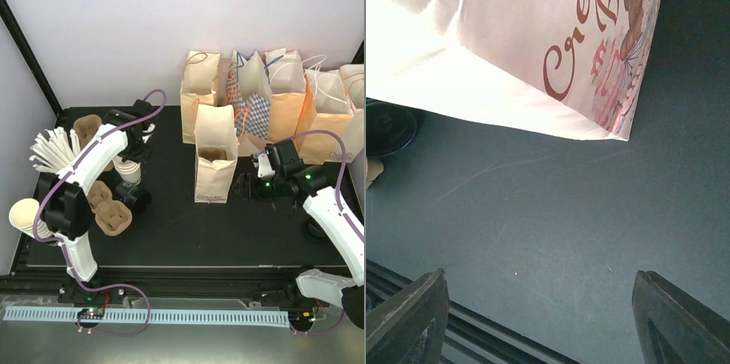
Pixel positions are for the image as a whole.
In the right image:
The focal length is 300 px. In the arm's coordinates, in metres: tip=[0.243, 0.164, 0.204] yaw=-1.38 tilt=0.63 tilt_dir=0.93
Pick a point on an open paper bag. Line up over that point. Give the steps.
Open paper bag: pixel (543, 61)
Where the gripper would land: (635, 218)
Offset right in the picture ≈ 0.000 m
Offset up in the picture ≈ 0.073 m
Picture right, in the arm's axes = (cos(yaw), sin(yaw)) = (cos(-1.38), sin(-1.38)) = (0.190, -0.982)
Picture up, in the arm's axes = (-sin(yaw), cos(yaw)) = (0.982, 0.190)
Move = offset right * picture right + offset up * picture up = 0.000 * (0.190, -0.982) + 0.073 * (0.982, 0.190) = (0.072, 0.014) m
Goal = tip + move = (0.243, 0.164) + (0.072, 0.014) = (0.315, 0.178) m
Length of the move = sqrt(0.072^2 + 0.014^2) = 0.073 m
Lined up to begin with (within 0.02 m)? 0.073 >= 0.02, so no
